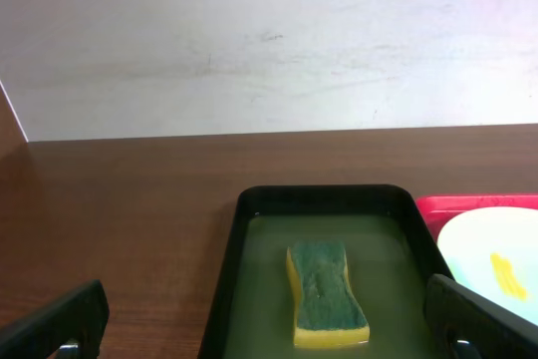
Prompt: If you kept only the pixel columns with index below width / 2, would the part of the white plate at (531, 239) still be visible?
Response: no

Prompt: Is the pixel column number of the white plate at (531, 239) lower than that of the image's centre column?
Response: no

